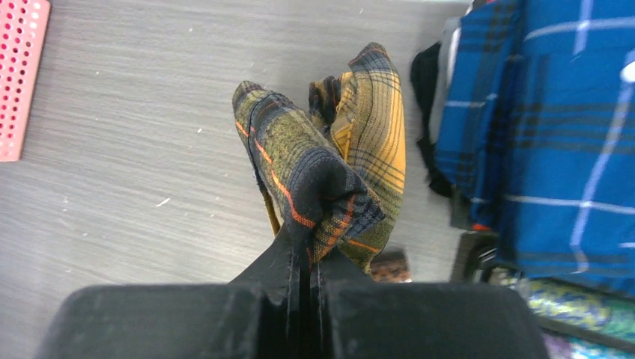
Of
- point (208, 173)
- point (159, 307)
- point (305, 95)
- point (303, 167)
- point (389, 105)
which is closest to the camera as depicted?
point (159, 307)

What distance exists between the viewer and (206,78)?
46.2 centimetres

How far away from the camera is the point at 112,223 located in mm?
509

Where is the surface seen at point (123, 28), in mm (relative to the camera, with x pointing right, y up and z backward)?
(-289, 236, -487)

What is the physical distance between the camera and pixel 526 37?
24.6 centimetres

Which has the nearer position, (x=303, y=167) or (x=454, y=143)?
(x=303, y=167)

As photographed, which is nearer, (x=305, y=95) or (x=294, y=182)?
(x=294, y=182)

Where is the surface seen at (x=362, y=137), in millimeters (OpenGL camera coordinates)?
(20, 19, -135)

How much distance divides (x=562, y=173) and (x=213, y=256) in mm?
423

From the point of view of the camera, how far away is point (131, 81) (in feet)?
1.603

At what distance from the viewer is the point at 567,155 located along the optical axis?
0.734 ft

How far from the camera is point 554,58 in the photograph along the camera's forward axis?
22.8 centimetres

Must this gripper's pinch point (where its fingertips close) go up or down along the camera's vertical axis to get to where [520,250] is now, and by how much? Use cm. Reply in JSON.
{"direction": "down", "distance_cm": 3.2}

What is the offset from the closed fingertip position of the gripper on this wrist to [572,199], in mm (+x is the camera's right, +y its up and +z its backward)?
(186, 7, -77)

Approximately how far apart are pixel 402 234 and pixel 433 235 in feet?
0.126

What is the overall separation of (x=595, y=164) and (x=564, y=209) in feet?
0.115

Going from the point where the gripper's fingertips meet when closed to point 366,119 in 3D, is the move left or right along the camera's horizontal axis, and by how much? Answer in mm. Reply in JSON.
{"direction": "right", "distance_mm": 25}

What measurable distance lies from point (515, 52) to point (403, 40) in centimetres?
17.1

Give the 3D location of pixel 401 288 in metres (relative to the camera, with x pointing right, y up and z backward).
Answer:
(0.009, -0.011, -0.034)

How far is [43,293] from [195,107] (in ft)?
1.388

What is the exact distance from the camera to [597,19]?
217 mm

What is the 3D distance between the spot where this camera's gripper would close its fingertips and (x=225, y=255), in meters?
0.354

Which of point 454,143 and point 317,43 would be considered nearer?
point 454,143

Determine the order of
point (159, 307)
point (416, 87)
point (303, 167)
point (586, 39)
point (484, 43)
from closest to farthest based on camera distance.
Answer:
point (159, 307) → point (303, 167) → point (586, 39) → point (484, 43) → point (416, 87)

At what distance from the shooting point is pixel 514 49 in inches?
10.17

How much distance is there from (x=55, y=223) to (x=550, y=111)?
681 millimetres

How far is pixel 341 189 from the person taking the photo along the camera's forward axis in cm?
10.1
